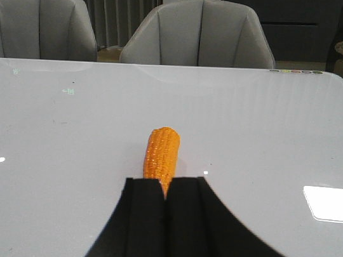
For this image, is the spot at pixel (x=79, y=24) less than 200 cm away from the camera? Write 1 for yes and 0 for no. 1
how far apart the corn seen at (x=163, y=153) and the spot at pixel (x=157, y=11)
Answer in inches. 29 in
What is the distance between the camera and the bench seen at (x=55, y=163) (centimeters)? 45 cm
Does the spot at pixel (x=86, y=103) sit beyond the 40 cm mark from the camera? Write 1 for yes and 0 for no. 1
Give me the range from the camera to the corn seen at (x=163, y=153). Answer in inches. 16 in
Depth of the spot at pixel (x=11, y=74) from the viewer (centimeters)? 80 cm
